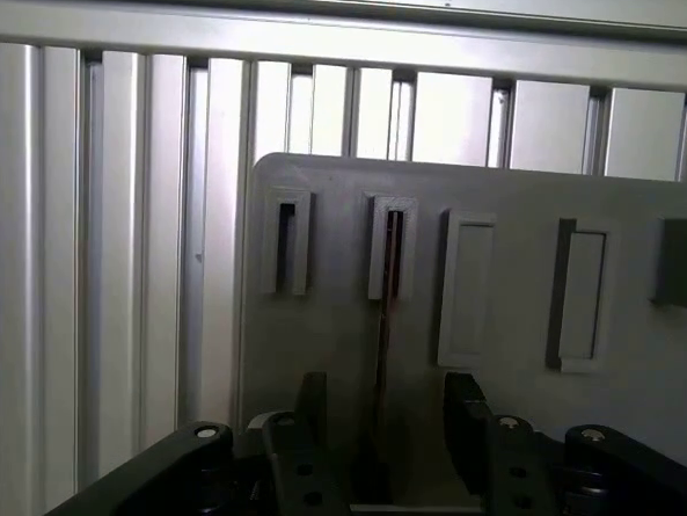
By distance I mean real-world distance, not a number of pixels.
Straight-line distance, pixel (482,34) to pixel (550,513): 6.7 in.
Pixel (476,244) and the slotted post at (375,247) sit about 1.5 in from each other.
The slotted post at (375,247) sits 6.3 in from the camera.
The range from the camera to pixel (476,244) is 6.6 in.
The depth of pixel (482,34) is 7.1 in.
